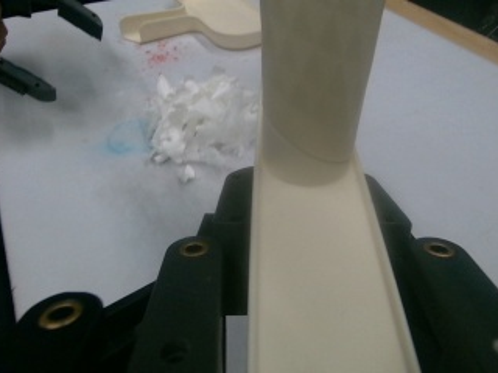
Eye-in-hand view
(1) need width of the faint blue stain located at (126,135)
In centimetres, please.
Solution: Somewhere near 3.1 cm.
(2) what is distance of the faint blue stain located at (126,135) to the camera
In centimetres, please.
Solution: The depth is 28.4 cm.
